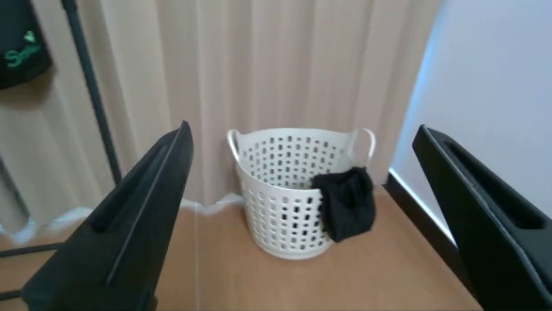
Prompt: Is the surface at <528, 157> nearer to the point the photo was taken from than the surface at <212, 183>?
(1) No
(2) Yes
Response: 2

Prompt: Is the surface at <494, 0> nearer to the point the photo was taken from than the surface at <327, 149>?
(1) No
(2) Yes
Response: 2

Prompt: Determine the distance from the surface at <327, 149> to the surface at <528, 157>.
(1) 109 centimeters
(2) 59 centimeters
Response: 2

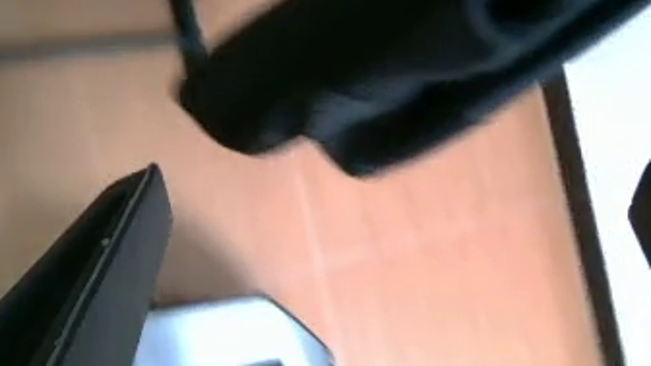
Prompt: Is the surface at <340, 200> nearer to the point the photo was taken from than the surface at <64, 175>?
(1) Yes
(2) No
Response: 2

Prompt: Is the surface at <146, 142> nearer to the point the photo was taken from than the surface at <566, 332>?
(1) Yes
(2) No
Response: 1

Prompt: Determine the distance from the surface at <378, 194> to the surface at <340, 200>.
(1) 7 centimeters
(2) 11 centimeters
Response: 2

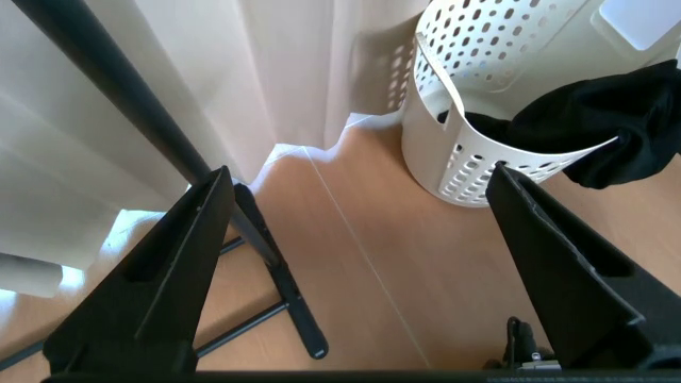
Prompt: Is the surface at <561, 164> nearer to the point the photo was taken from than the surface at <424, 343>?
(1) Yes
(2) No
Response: 1

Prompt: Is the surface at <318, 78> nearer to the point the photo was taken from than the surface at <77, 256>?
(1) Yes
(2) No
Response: 1

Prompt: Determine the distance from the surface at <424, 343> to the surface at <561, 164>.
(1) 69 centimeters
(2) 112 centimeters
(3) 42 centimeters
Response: 3

